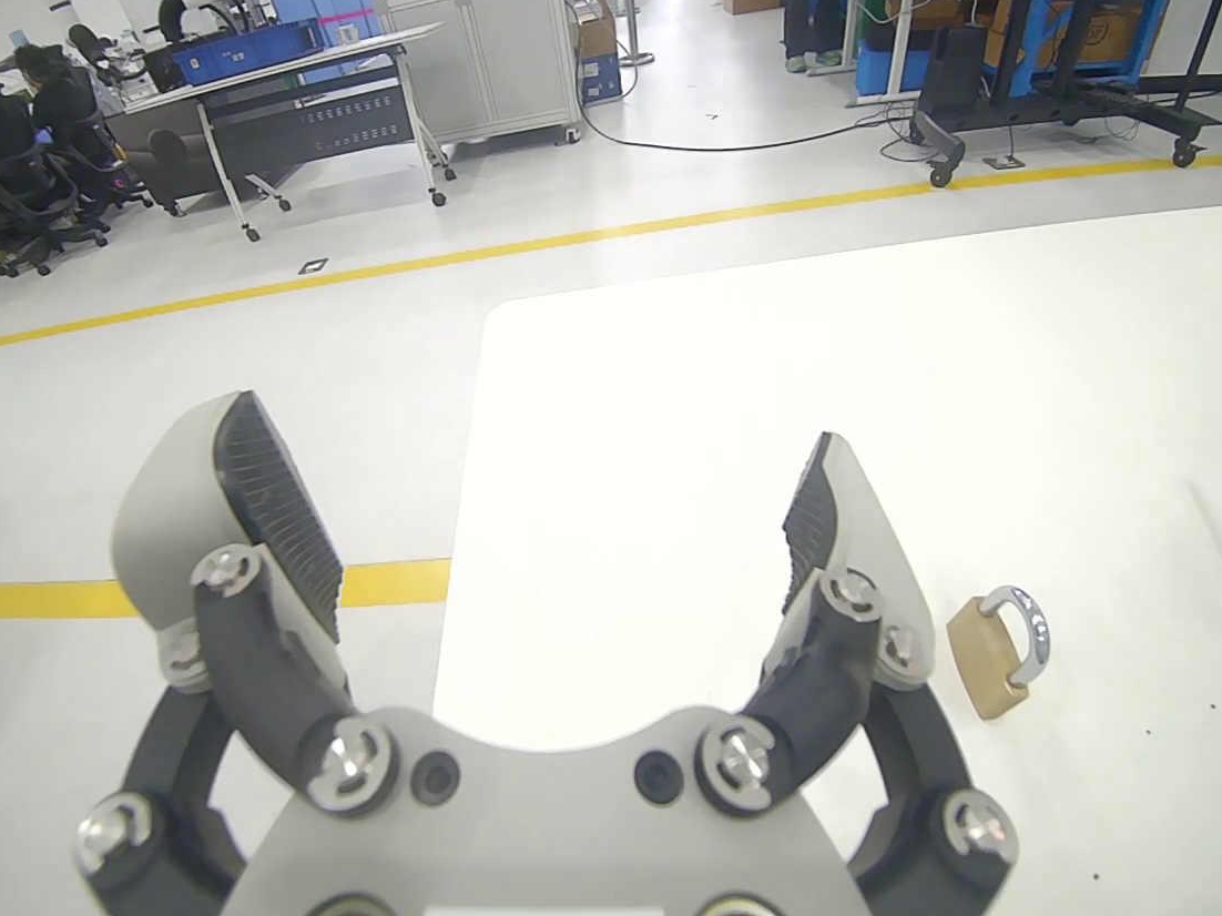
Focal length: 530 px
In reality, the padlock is four centimetres wide.
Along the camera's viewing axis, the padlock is twenty-two centimetres out.
